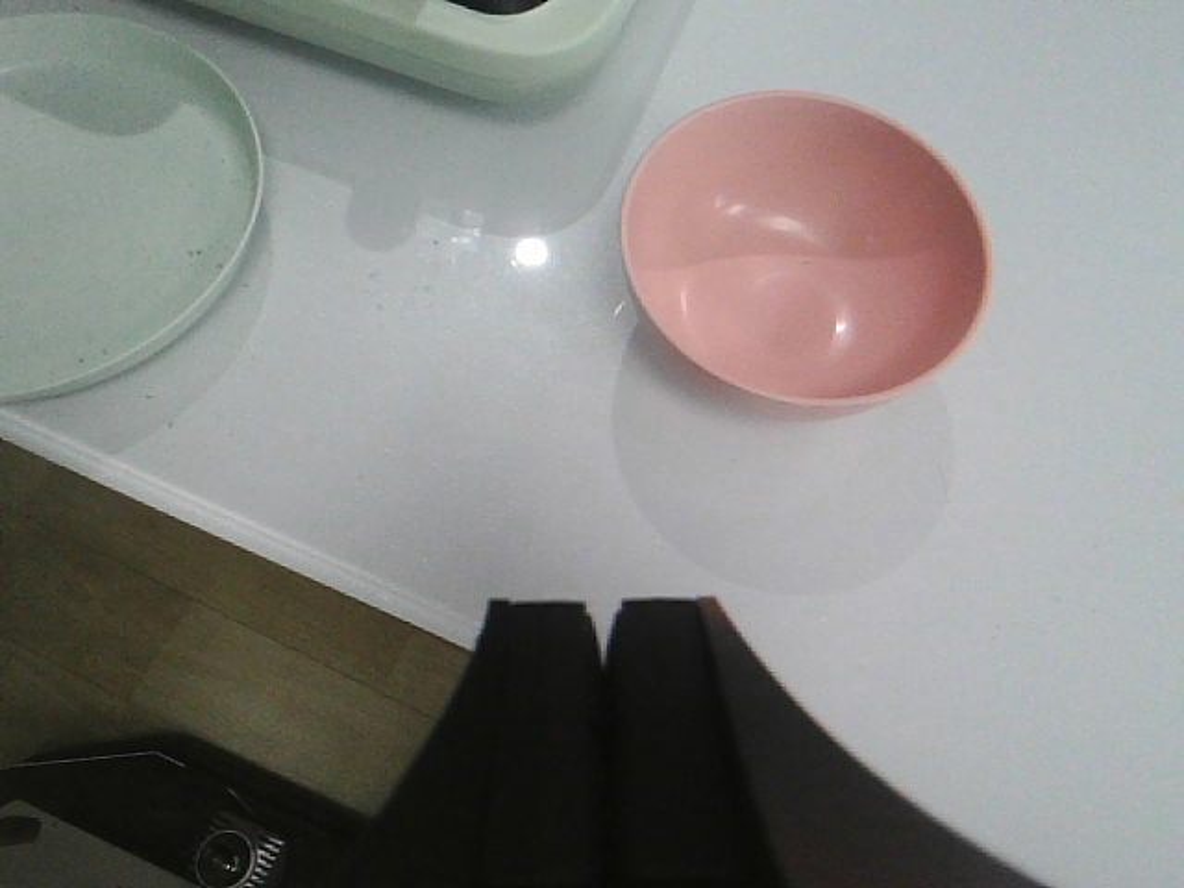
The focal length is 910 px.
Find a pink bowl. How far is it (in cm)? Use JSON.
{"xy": [803, 245], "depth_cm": 37.8}
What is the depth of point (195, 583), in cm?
109.3
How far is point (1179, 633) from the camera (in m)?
0.340
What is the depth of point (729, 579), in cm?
33.8
